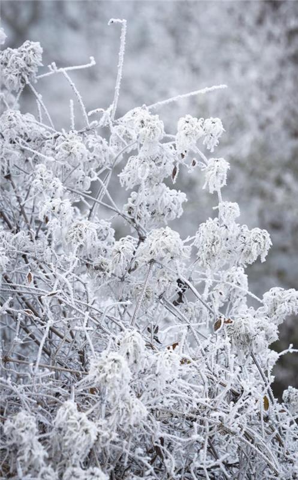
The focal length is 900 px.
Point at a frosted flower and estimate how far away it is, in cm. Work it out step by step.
Location: (73, 432)
Endpoints: (67, 401), (79, 461)
Size in the image = sqrt((79 - 67)**2 + (461 - 401)**2) = 61 px
Physical size ~ 6.0 cm
Depth = focal length * physical size / size in the image = 900 * 6.0 / 61 = 88.5 cm
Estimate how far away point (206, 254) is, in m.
1.075
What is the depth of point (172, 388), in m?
0.987
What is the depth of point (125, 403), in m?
0.912
